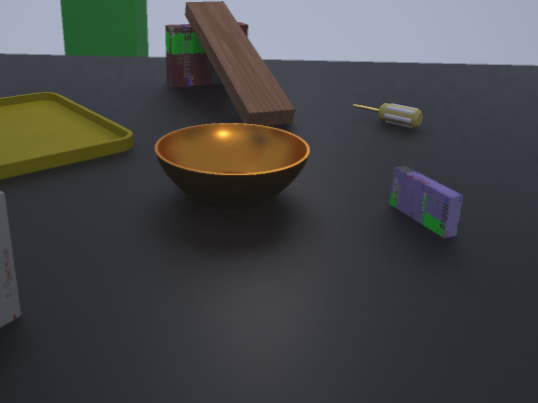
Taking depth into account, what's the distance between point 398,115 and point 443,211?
about 10.2 inches
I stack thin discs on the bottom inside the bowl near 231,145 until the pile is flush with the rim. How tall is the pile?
about 1.4 inches
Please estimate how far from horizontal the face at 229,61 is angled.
about 21 deg
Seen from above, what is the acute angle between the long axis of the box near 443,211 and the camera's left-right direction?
about 63 deg
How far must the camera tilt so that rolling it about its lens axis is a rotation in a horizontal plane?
about 65 deg
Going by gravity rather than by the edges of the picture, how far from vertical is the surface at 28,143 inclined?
about 90 deg
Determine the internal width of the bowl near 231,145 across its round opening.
about 4.7 inches
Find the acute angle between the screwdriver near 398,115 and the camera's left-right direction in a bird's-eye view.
about 39 deg
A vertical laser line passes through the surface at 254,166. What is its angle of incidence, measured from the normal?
about 46 deg
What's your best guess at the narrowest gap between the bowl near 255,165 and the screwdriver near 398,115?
about 7.9 inches
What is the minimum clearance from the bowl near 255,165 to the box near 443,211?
about 2.5 inches
